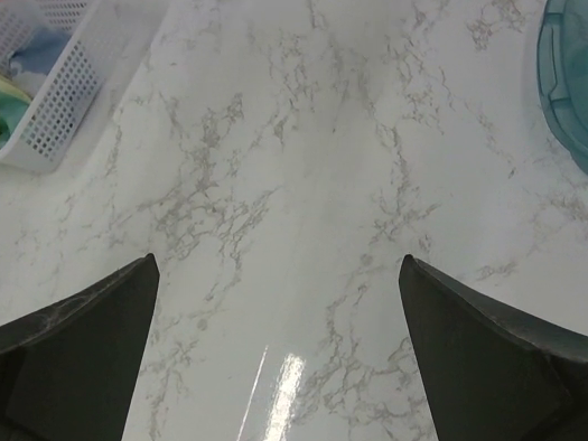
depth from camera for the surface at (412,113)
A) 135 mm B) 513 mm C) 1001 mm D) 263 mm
B) 513 mm
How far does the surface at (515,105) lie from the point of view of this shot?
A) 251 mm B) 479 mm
B) 479 mm
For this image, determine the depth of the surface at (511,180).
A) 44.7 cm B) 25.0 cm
A) 44.7 cm
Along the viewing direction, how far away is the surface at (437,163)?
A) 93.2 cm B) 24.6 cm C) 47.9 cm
C) 47.9 cm
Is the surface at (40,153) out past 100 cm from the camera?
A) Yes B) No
B) No
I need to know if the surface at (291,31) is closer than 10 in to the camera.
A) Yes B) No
B) No
